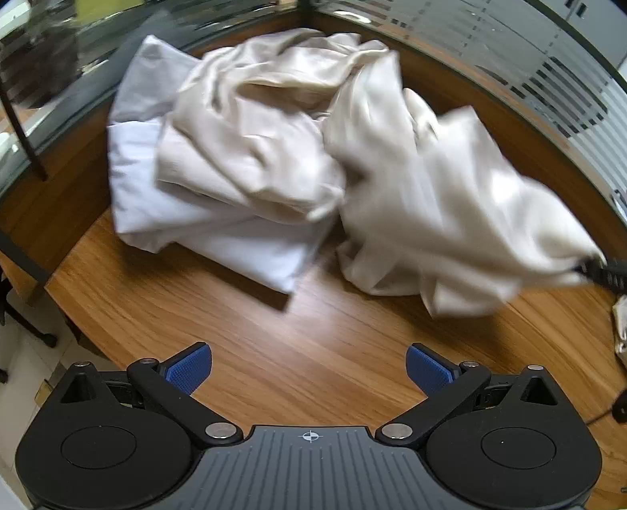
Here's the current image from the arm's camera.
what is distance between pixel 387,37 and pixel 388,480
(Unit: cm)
58.4 cm
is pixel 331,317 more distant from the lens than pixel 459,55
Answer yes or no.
No
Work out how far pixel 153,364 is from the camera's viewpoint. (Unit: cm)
8.9 cm
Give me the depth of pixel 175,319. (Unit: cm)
26.8 cm
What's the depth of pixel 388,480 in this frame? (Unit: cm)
4.3 cm
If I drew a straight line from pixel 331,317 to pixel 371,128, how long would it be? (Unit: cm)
18.9 cm
